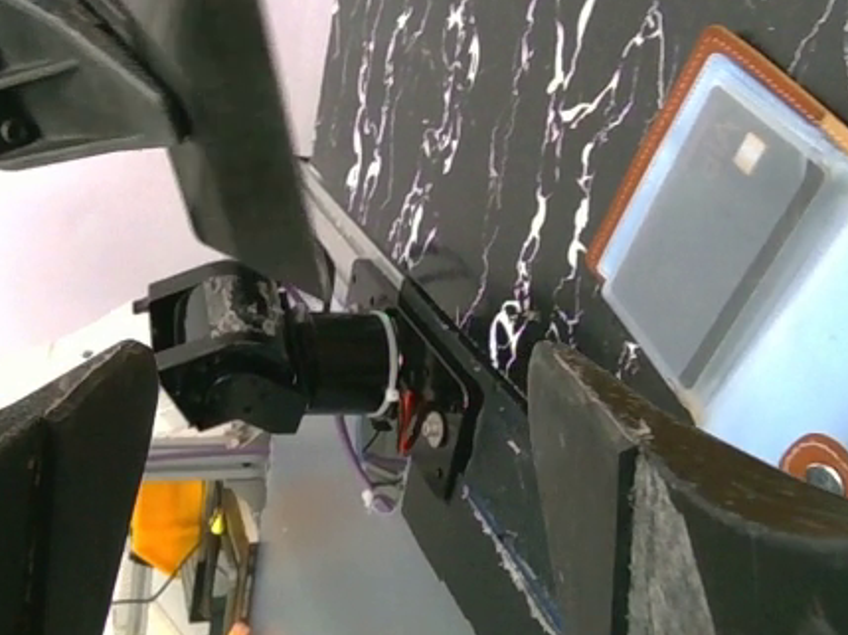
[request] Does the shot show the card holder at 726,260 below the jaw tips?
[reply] No.
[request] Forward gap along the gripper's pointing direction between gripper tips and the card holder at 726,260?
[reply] About 8.6cm.
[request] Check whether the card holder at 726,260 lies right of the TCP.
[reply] Yes.
